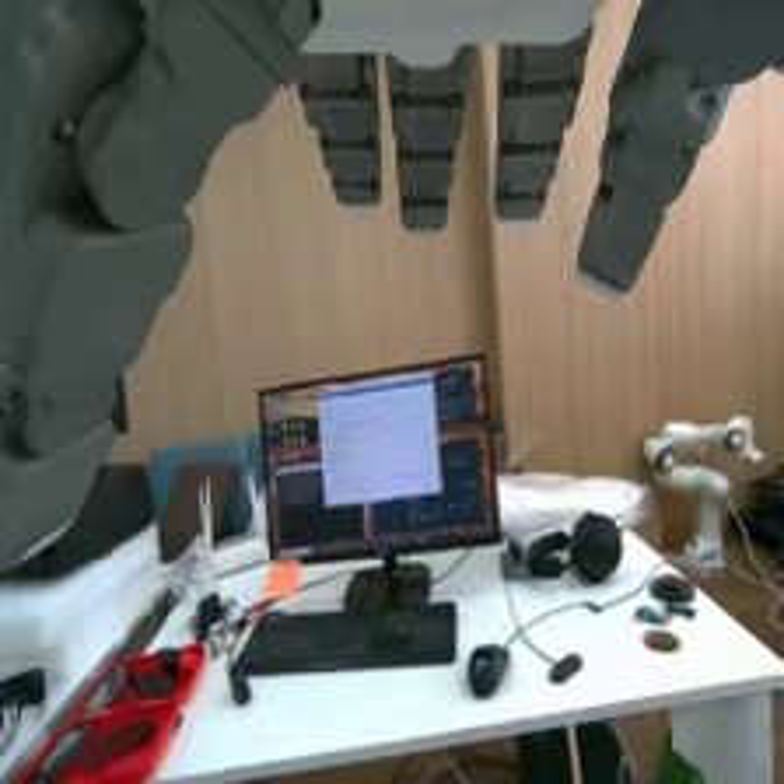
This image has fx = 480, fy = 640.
Query: From where this photo was taken, how far away is the monitor at (379, 460), in mm?
Result: Roughly 1096 mm.
Query: Can u tell how long the monitor at (379, 460) is
[mm]
Result: Roughly 527 mm.
